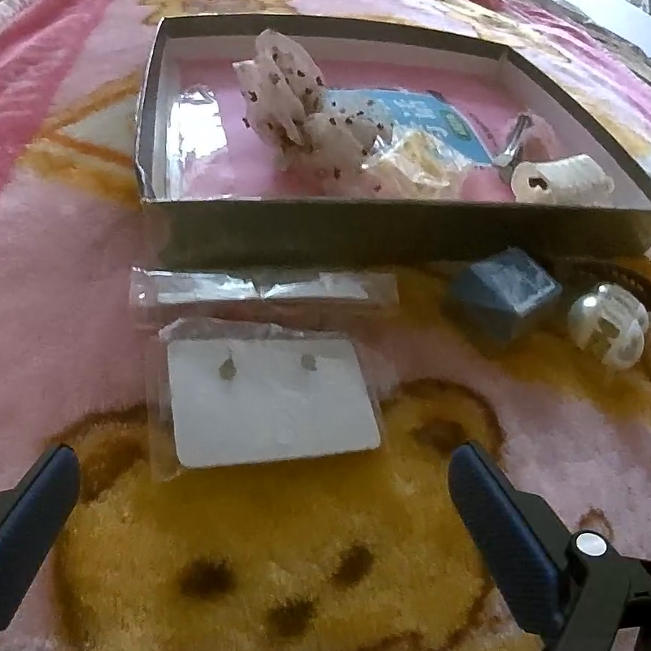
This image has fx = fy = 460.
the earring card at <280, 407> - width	3.8 centimeters
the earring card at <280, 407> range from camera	13.5 centimeters
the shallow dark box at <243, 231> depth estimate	16.2 centimeters
